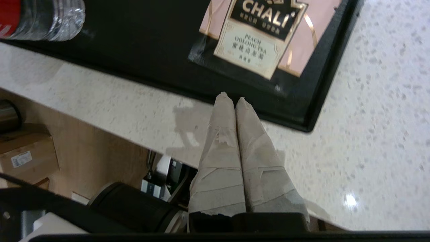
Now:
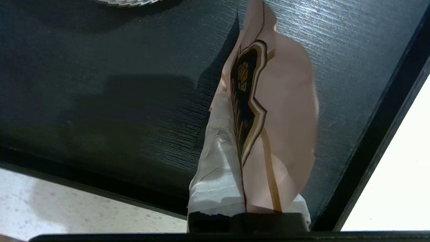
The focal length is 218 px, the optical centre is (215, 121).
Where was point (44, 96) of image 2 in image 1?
[125, 27]
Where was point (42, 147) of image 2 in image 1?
[124, 62]
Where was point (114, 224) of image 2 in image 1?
[164, 120]
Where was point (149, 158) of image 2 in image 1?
[184, 64]
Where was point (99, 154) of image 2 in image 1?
[154, 64]
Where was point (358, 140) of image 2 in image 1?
[334, 34]
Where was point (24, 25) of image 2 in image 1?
out of view
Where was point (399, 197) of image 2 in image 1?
[386, 90]
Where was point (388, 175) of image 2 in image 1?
[372, 69]
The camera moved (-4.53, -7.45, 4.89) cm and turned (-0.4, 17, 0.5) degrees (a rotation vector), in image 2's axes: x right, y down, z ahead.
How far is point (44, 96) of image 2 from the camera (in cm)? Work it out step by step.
Match in image 1: (125, 27)
Lens distortion: small
Corrected for the turn = (125, 27) rotated by (0.4, -17, -0.5) degrees = (34, 8)
Disparity in y = 8 − 96 = -88 px
Pixels from centre = 8 − 121 = -113 px
Depth = (focal length × move down − pixels from centre × move ahead) / disparity = (218 × (-7.45) − (-113) × 4.89) / (-88) = (-1624.1 − (-552.57)) / (-88) = -1071.53 / (-88) = 12.2 cm
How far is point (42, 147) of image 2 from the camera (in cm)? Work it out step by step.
Match in image 1: (124, 62)
Lens distortion: small
Corrected for the turn = (124, 62) rotated by (0.4, -17, -0.5) degrees = (33, 50)
Disparity in y = 50 − 147 = -97 px
Pixels from centre = 50 − 121 = -71 px
Depth = (focal length × move down − pixels from centre × move ahead) / disparity = (218 × (-7.45) − (-71) × 4.89) / (-97) = (-1624.1 − (-347.19)) / (-97) = -1276.91 / (-97) = 13.2 cm
